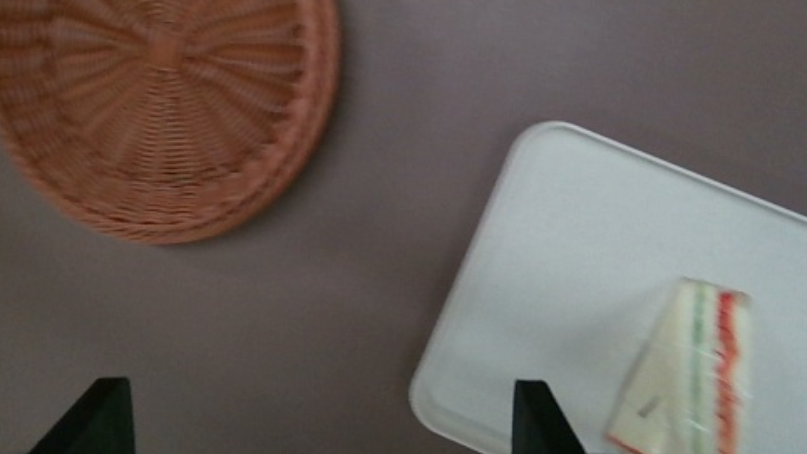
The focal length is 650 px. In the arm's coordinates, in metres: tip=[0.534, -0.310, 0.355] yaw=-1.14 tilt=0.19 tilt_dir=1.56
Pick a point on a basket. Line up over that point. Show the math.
Basket: pixel (158, 20)
Going straight down, the gripper lands at: (436, 208)
Gap right in the image ≈ -0.220 m
Gap up in the image ≈ 0.151 m
Image right, in the arm's axes = (cos(yaw), sin(yaw)) = (cos(-1.14), sin(-1.14)) = (0.418, -0.909)
Image up, in the arm's axes = (-sin(yaw), cos(yaw)) = (0.909, 0.418)
Move = gap right × image right + gap up × image up = -0.220 × (0.418, -0.909) + 0.151 × (0.909, 0.418) = (0.045, 0.263) m
New position = tip + move = (0.534, -0.310) + (0.045, 0.263) = (0.579, -0.047) m
Distance to move = √(0.045² + 0.263²) = 0.267 m
Lined up before moving (within 0.02 m)? 0.267 ≥ 0.02, so no
